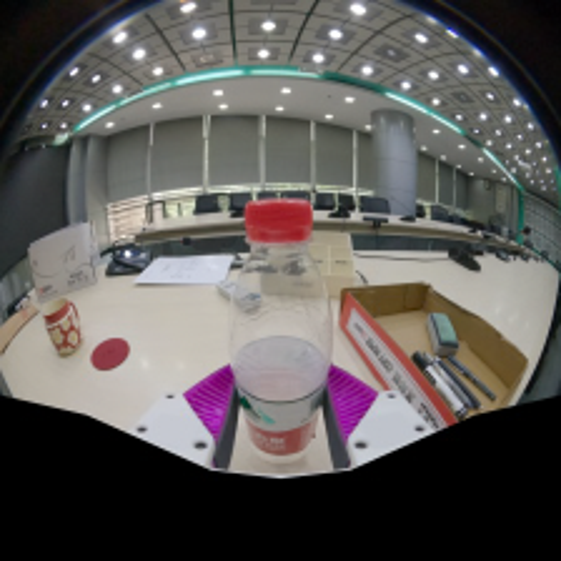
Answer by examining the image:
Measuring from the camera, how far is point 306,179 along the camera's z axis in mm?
5195

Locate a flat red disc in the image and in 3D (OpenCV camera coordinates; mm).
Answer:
(111, 354), at (-299, 132, 276)

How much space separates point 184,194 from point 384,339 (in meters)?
5.219

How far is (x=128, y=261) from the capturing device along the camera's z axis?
64.8 cm

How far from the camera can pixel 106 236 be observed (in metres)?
3.811

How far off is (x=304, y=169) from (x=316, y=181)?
0.477m

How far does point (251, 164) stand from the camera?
4.670 metres

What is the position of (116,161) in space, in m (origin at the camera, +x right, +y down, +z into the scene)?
(-3.980, -2.834, 3.449)

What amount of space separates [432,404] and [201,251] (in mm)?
1988

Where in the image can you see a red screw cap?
[279, 221]

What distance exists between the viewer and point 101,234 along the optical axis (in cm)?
356.4

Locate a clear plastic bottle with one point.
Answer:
(279, 339)

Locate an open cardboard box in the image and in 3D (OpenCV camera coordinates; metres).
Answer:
[432,346], at (0.270, 0.121, 0.310)

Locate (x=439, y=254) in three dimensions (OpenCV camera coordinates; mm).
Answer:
(818, -130, 912)

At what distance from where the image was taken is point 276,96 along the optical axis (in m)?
3.129

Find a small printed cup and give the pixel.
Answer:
(61, 324)

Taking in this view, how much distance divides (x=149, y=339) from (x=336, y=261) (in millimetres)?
444

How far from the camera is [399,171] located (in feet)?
11.329

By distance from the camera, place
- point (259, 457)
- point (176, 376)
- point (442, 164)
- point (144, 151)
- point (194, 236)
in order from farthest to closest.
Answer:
1. point (442, 164)
2. point (144, 151)
3. point (194, 236)
4. point (176, 376)
5. point (259, 457)

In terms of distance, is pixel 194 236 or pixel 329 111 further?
pixel 329 111

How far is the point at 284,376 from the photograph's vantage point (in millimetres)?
95

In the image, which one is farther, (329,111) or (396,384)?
(329,111)
